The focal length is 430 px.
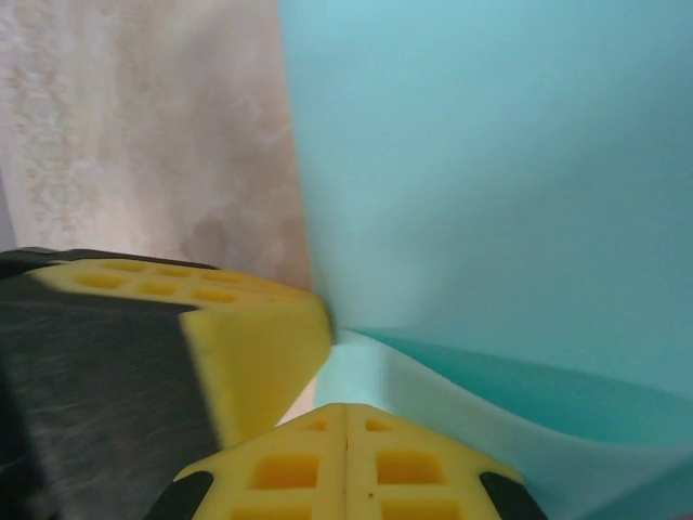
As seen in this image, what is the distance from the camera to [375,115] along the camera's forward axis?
0.092 metres

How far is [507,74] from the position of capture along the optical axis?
0.233 feet

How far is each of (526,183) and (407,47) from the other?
36 mm

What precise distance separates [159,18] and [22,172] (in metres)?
0.331

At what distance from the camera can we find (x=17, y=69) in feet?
1.077

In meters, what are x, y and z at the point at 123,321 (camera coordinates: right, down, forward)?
(-0.038, 0.010, 0.072)

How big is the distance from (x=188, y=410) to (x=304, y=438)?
0.021 m

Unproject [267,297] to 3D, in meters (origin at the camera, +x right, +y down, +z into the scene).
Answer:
(-0.018, 0.008, 0.099)

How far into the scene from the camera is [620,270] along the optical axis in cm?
6.4

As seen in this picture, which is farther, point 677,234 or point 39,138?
point 39,138

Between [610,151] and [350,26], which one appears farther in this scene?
[350,26]

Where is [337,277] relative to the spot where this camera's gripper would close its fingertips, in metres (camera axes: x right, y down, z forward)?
(-0.003, -0.032, 0.015)

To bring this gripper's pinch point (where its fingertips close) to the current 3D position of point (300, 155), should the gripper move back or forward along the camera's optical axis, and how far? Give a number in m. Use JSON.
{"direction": "forward", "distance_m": 0.018}

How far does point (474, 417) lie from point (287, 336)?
0.043 m

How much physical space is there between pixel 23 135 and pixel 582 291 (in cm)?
44.0

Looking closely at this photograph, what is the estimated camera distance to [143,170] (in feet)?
0.608

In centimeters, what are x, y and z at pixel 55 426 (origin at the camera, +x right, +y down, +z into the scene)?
(-4.8, 2.6, 6.9)

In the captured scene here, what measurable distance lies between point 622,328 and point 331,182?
67 mm

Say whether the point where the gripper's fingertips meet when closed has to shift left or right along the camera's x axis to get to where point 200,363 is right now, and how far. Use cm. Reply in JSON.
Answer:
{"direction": "left", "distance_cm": 2.7}

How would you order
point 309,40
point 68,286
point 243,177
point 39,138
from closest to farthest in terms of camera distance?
point 68,286
point 309,40
point 243,177
point 39,138

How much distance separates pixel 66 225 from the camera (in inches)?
11.92

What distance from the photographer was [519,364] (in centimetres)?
7.7

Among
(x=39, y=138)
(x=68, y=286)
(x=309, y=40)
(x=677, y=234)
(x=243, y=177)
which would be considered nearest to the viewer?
(x=677, y=234)

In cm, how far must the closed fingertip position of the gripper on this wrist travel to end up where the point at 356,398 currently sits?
1.7

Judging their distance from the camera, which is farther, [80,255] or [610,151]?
[80,255]

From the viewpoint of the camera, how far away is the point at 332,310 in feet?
0.367

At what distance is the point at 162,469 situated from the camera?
74 mm
